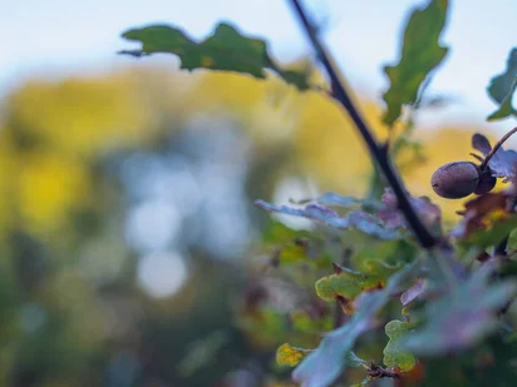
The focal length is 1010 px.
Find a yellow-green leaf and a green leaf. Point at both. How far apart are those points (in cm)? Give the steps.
Yellow-green leaf: at (417, 55), depth ≈ 42.3 cm
Green leaf: at (213, 50), depth ≈ 45.4 cm
Difference across the image ≈ 8.9 cm
Depth difference = 45.4 − 42.3 = 3.1 cm
Distance = √(difference across the image² + depth difference²) = √(8.9² + 3.1²) = 9.4 cm
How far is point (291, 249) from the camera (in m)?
0.576
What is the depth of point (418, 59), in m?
0.424
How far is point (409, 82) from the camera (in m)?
0.432
